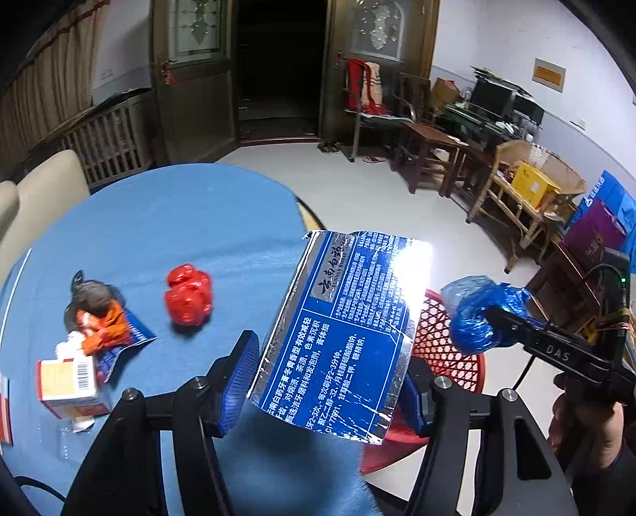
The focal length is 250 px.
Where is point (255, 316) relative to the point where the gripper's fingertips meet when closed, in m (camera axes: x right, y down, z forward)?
(-0.068, 0.015, 0.131)

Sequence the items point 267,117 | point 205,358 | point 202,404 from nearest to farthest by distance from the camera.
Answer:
point 202,404
point 205,358
point 267,117

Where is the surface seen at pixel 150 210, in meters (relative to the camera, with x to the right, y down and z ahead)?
(-0.337, -0.124, 0.396)

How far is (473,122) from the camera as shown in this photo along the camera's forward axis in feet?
4.962

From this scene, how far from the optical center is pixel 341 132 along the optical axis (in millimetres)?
2262

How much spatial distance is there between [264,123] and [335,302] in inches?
139.67

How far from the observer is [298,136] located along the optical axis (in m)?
2.436

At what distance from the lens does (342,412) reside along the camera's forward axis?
76mm

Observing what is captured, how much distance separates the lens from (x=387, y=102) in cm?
198.0

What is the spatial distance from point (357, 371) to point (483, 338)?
0.531 ft

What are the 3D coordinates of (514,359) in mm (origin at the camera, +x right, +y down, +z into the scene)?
(958, 426, 833)

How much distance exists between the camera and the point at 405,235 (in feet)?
4.494

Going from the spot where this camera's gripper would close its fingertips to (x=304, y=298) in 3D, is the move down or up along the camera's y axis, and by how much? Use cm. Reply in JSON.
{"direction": "up", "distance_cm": 2.3}

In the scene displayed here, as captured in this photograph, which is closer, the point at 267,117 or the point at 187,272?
the point at 187,272

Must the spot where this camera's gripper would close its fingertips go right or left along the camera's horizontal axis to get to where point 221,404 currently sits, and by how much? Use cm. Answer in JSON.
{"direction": "left", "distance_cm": 3.0}

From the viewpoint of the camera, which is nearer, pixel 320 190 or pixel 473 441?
pixel 473 441

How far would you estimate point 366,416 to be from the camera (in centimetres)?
7.4

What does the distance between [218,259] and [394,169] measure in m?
2.062

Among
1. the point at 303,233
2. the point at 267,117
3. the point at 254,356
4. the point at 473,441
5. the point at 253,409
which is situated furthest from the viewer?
the point at 267,117

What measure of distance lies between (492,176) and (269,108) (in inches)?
129.12

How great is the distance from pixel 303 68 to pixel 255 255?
150.43 inches

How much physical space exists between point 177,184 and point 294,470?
566 millimetres

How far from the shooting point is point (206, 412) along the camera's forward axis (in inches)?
2.39

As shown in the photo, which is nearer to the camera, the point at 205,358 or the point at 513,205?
the point at 205,358

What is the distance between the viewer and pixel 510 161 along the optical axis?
116.1 cm

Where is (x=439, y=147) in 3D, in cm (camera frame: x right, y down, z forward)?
(89.1, -91.0, 144.9)

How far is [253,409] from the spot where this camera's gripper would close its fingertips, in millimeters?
126
